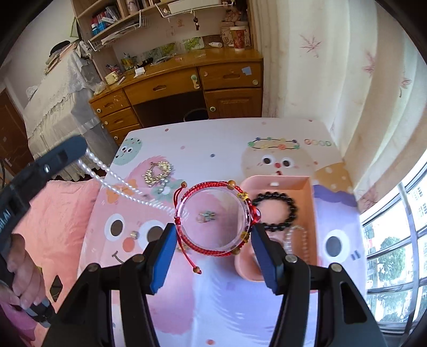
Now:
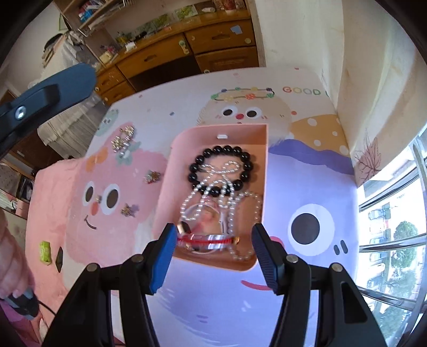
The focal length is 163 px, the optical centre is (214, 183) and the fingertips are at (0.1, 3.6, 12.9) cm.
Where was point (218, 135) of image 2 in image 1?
[271, 183]
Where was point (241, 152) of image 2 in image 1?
[286, 197]
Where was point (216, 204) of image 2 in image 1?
[276, 237]
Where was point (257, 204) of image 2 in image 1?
[303, 234]
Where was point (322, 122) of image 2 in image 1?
[335, 169]
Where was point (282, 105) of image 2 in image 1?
[306, 156]
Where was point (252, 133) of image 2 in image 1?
[296, 183]
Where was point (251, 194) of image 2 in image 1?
[298, 228]
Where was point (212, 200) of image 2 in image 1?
[271, 234]
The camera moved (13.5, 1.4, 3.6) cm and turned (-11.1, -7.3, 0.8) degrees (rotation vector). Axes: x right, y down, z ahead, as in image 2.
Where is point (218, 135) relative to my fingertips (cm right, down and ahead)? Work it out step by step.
Same point in image 1: (271, 183)
Lens distortion: small
With the camera's turn undone = (271, 183) rotated by (11.1, 7.3, -0.8) degrees = (297, 149)
Parallax in x = 297 - 218 = 79 px
Pixels from centre = 297 - 214 = 83 px
Depth = (focal length * move right - pixels from centre * move ahead) / parallax = (163 * 13.5 - 83 * 3.6) / 79 = (2200.5 - 298.8) / 79 = 1901.7 / 79 = 24.1 cm
Right of the camera ~ 0.7 cm
Down from the camera ~ -7.4 cm
Offset = (right, down, depth) - fingertips = (0.7, -7.4, 24.1) - (0.1, 3.6, 12.9) = (0.6, -11.0, 11.2) cm
Between the fingers? no
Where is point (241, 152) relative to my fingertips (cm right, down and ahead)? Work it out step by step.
Same point in image 1: (286, 197)
Lens distortion: too large to triangulate
Estimated depth ~ 23.1 cm
Right of the camera ~ 4.0 cm
Down from the camera ~ -4.6 cm
Offset = (right, down, depth) - fingertips = (4.0, -4.6, 23.1) - (0.1, 3.6, 12.9) = (3.9, -8.2, 10.2) cm
Between the fingers? no
